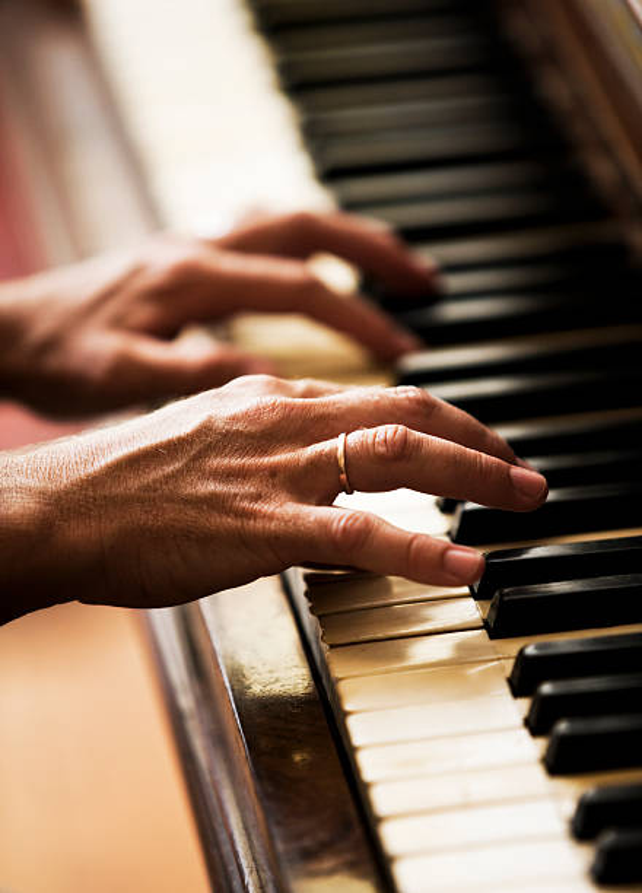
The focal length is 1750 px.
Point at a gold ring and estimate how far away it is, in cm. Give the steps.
Pixel: (343, 464)
Edges: (340, 434), (347, 493)
Size in pixels = √((347 - 340)² + (493 - 434)²) = 59 px
Physical size ≈ 1.8 cm
Distance from the camera = focal length × physical size / size in pixels = 1750 × 1.8 / 59 = 53.4 cm
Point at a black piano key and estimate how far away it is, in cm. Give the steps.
Pixel: (474, 210)
Edges: (361, 210), (588, 205)
Size in pixels = √((588 - 361)² + (210 - 205)²) = 227 px
Physical size ≈ 9.4 cm
Distance from the camera = focal length × physical size / size in pixels = 1750 × 9.4 / 227 = 72.5 cm
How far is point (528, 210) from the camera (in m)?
0.716
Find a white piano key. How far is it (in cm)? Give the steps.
Pixel: (447, 755)
Edges: (358, 765), (536, 746)
Size in pixels = √((536 - 358)² + (765 - 746)²) = 179 px
Physical size ≈ 4.8 cm
Distance from the camera = focal length × physical size / size in pixels = 1750 × 4.8 / 179 = 46.9 cm
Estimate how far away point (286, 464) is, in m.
0.524
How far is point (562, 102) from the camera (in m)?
0.750
